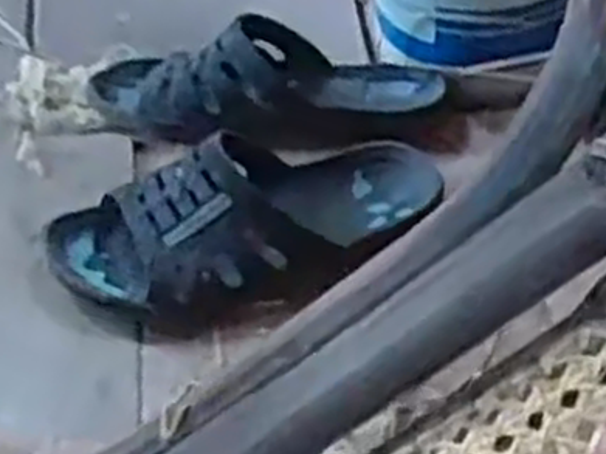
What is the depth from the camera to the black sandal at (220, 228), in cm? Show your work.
Edge pixels: (64, 286), (420, 152)
Physical span across the view: about 23.4 cm
Span in pixels = sqrt((420 - 64)^2 + (286 - 152)^2) = 380 px
Focal length: about 1140 px
Depth = focal length * physical span / span in pixels = 1140 * 23.4 / 380 = 70.2 cm
